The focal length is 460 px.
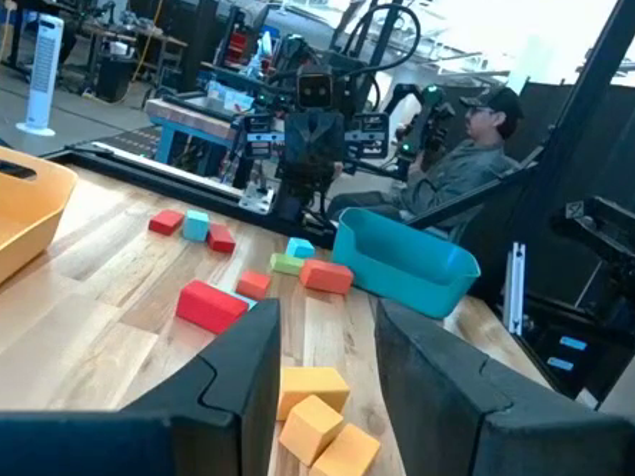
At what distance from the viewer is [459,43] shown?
12.163ft

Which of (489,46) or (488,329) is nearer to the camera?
(488,329)

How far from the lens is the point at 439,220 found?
2.595 ft

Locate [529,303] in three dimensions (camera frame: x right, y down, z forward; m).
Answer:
(0.365, 0.114, 0.819)

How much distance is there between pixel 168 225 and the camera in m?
0.597

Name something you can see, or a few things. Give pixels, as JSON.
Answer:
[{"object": "person", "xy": [458, 160]}]

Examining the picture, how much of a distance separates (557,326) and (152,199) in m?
0.706

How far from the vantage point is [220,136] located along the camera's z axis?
1.745 meters

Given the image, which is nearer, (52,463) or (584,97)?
(52,463)

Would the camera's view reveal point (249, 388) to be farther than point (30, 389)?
No

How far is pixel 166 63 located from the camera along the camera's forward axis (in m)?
4.619

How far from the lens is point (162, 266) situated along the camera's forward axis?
513mm

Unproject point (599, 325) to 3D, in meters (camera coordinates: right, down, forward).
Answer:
(0.484, 0.150, 0.819)

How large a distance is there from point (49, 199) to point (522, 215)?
67.9 cm

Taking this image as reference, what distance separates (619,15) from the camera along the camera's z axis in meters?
0.702

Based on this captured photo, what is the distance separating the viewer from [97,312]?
39.6cm

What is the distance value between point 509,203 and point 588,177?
1386 mm

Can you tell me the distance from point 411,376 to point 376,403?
356mm
